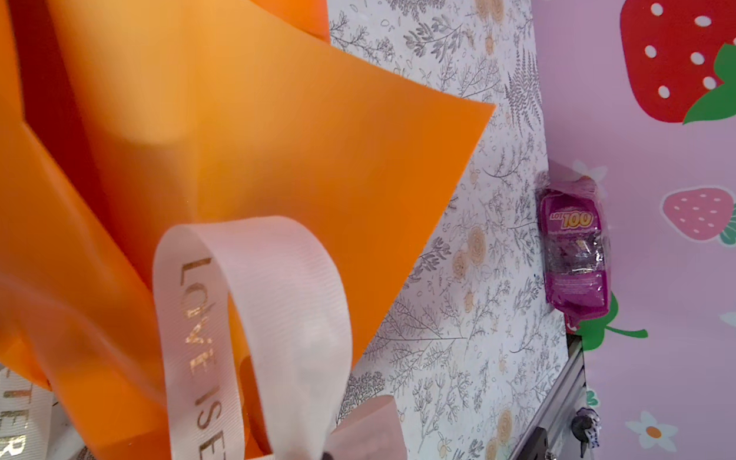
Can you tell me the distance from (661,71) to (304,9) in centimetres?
58.7

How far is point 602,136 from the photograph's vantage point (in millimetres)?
623

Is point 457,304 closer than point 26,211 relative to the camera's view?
No

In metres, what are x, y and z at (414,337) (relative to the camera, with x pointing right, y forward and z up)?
(0.036, 0.339, -0.086)

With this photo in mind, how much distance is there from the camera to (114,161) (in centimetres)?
9.7

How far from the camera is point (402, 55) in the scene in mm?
340

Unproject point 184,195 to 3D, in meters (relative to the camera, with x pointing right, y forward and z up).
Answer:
(-0.054, 0.109, 0.009)

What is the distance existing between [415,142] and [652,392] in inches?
28.50

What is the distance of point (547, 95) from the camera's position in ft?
2.142

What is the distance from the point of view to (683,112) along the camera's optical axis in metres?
0.566

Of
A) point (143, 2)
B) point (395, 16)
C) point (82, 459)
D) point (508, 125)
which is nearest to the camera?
point (143, 2)

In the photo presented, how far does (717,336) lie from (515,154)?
14.51 inches

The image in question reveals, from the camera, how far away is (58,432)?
0.466 ft

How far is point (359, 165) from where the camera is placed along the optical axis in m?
0.128

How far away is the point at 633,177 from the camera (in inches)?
24.08

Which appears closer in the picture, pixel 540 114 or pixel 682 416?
pixel 540 114

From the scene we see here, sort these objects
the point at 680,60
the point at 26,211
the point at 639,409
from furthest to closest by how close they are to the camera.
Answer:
the point at 639,409 > the point at 680,60 > the point at 26,211

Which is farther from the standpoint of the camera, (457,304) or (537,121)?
(537,121)

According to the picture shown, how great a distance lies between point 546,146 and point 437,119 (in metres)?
0.534

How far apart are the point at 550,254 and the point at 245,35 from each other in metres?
0.531

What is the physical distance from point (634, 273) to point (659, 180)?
0.129 m

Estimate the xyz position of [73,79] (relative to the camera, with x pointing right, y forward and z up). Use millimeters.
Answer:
(-73, 89, 35)

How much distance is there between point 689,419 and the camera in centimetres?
64.1
